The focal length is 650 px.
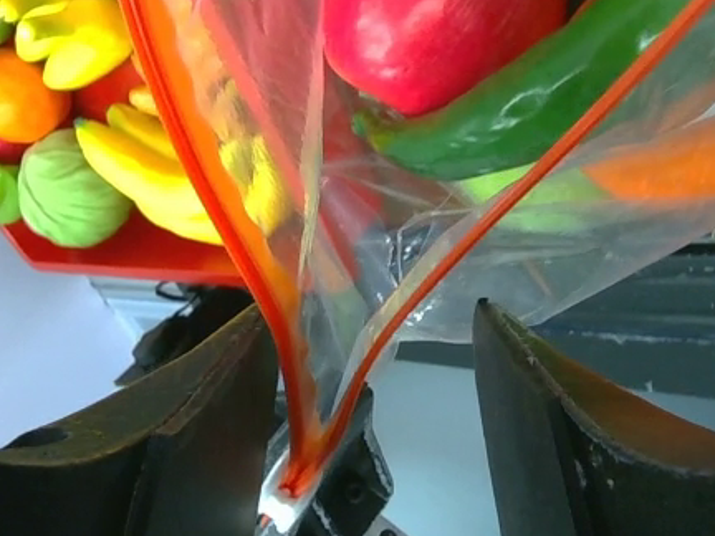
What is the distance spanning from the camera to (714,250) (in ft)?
1.118

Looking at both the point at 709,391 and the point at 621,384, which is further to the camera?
the point at 621,384

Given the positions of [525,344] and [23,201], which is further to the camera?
[23,201]

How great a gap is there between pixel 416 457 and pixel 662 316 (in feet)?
1.138

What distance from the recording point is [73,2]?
384 mm

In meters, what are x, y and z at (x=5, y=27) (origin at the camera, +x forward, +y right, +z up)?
(0.493, -0.268, 0.184)

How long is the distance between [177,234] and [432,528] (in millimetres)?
476

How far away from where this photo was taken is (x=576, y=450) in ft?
0.245

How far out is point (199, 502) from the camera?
0.084 metres

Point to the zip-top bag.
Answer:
(500, 78)

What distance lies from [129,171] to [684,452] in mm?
455

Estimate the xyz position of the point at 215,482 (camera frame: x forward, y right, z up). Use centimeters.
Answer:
(9.2, -1.9, -3.0)

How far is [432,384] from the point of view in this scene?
1.843 feet

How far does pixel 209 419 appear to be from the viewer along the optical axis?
0.088m

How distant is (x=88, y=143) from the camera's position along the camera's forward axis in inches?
18.97

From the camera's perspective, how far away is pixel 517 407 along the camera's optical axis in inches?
3.92

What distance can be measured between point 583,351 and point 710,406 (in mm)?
84

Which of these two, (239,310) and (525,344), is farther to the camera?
(239,310)
